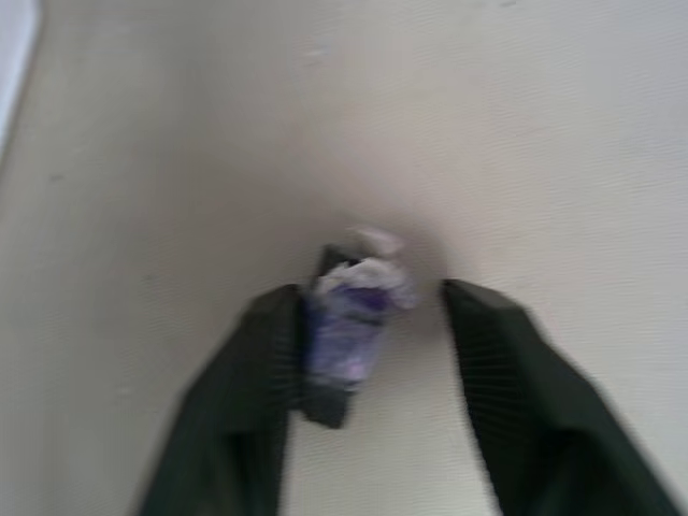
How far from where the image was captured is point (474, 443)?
82 millimetres

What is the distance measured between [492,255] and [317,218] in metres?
0.043

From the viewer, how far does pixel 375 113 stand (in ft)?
0.333

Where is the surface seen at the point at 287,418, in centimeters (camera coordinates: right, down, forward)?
(-0.8, 2.8, 7.4)

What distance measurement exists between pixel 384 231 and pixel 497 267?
0.029 m

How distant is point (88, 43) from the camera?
0.102 meters

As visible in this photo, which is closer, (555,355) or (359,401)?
(555,355)

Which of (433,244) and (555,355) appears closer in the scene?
(555,355)

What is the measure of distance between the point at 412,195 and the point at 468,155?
0.65 inches

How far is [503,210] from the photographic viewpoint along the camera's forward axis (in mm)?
101

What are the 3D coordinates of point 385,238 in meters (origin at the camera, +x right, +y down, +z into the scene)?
(0.012, -0.005, 0.099)

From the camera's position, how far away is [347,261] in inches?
3.82

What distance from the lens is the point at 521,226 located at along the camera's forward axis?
0.101 metres

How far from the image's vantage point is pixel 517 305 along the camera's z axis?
0.078 metres

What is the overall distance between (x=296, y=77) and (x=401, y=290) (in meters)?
0.057

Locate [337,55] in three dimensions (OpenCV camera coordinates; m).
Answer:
(0.000, -0.049, 0.101)

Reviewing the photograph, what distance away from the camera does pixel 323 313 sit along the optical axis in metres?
0.089

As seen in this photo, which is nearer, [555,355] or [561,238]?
[555,355]

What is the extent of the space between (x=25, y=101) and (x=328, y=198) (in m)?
0.079

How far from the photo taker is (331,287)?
9.0cm

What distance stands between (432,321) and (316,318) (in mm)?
29
